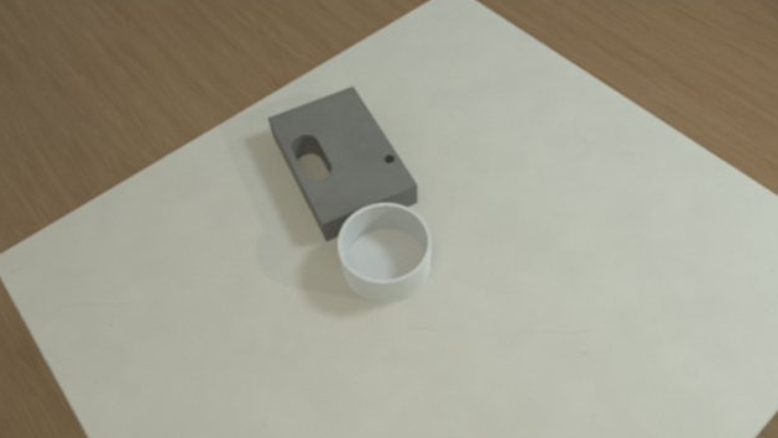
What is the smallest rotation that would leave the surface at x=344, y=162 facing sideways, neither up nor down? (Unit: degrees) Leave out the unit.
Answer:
90
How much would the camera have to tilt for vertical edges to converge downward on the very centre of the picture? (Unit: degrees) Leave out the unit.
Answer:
34
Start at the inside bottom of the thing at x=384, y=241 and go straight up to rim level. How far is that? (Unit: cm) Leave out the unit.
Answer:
4.9
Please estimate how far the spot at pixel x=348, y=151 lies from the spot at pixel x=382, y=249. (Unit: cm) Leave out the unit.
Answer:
14.0
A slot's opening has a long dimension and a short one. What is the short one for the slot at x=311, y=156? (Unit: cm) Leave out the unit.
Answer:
3.7
